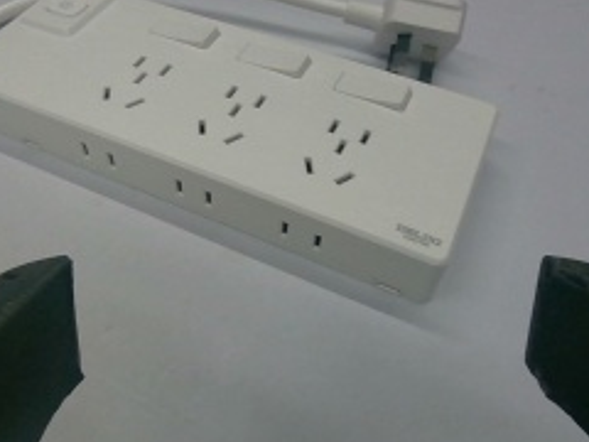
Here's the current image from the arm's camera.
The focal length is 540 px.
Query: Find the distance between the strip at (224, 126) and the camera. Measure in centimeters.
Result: 20.5
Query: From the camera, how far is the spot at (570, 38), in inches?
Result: 11.8
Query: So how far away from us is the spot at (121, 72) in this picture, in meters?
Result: 0.220
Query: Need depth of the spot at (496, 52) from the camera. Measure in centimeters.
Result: 28.8
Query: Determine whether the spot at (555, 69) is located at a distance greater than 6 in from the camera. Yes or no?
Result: Yes.
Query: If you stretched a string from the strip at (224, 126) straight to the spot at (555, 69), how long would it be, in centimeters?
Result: 18.1
